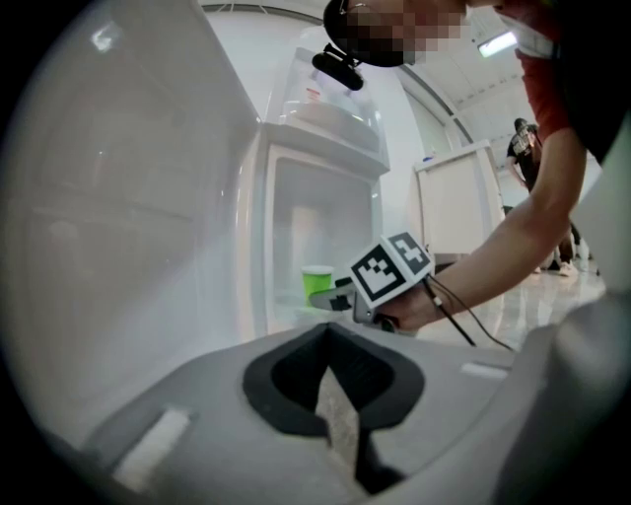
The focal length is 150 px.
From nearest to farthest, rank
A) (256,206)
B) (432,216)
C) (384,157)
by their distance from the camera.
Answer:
1. (256,206)
2. (384,157)
3. (432,216)

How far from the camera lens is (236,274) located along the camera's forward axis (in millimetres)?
172

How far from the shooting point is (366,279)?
17.1 centimetres

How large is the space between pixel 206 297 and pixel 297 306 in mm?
195

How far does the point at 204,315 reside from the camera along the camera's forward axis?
136 mm

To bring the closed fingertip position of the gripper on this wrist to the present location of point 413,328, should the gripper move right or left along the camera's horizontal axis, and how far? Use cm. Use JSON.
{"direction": "right", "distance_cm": 11.8}

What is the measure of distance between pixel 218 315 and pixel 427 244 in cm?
102.8

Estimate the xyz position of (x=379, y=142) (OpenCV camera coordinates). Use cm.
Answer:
(13.1, -24.8, 28.6)

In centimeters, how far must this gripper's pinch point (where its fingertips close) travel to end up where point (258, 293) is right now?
13.5

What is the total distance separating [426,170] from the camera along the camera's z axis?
0.802m

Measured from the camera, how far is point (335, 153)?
10.57 inches

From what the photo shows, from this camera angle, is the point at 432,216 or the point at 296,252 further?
the point at 432,216

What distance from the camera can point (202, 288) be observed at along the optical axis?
0.137m

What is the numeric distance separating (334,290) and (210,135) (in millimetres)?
274

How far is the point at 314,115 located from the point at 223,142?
0.158m

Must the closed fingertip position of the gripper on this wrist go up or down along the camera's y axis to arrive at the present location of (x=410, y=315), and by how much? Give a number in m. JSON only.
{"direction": "down", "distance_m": 0.031}

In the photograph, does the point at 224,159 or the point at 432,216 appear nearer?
the point at 224,159

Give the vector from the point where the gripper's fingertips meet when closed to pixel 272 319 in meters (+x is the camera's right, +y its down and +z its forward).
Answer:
(-0.089, 0.060, 0.118)

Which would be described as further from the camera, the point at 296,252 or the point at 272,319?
the point at 296,252

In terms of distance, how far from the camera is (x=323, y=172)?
29.5cm

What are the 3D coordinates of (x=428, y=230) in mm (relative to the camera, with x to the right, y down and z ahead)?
(657, -126, 804)

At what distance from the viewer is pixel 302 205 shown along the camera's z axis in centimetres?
41.7

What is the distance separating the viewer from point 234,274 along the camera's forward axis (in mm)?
171

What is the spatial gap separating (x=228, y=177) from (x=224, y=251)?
0.312 feet

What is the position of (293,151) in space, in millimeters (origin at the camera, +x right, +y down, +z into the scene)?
(-53, -186, 247)

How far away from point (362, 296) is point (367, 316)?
0.027 metres

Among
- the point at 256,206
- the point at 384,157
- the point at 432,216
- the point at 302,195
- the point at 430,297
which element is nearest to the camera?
the point at 430,297
